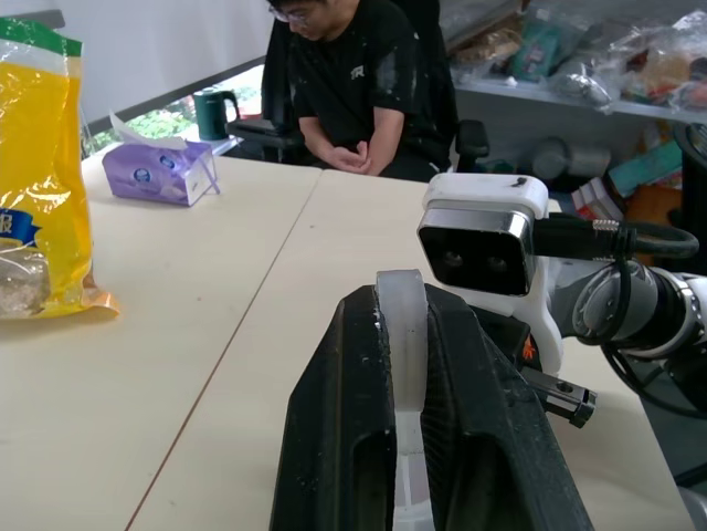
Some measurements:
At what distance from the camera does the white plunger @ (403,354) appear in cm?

It's 8 centimetres away.

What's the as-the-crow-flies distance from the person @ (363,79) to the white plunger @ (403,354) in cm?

It comes to 110 centimetres.

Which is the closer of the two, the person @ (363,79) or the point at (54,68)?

It looks like the point at (54,68) is nearer.

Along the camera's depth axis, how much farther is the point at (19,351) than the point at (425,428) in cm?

The point at (19,351) is farther by 31 centimetres.

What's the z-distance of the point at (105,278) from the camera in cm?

The depth is 47 centimetres.

